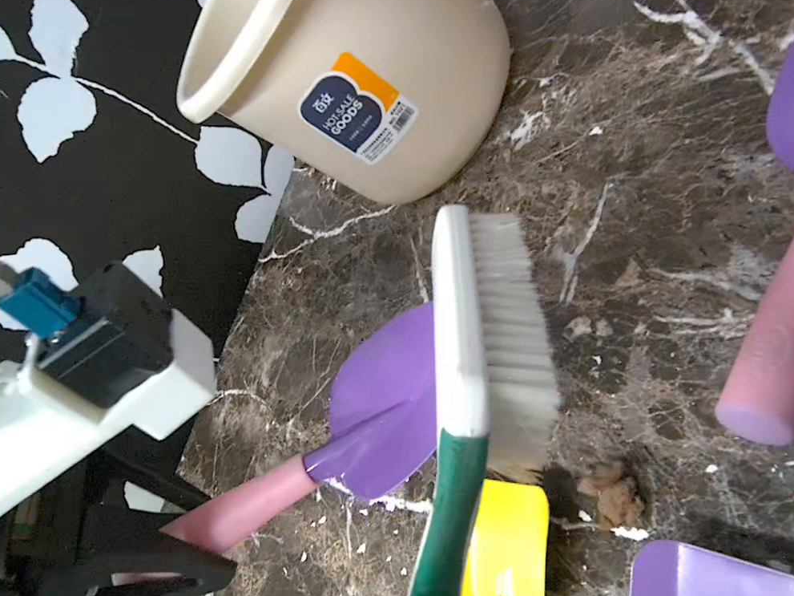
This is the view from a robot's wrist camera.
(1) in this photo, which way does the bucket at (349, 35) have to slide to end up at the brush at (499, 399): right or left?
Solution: Right
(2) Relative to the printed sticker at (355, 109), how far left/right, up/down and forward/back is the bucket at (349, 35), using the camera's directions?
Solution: 0.000 metres left / 0.028 metres up / 0.032 metres back
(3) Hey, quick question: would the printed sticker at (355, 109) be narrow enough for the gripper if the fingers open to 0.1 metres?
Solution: Yes
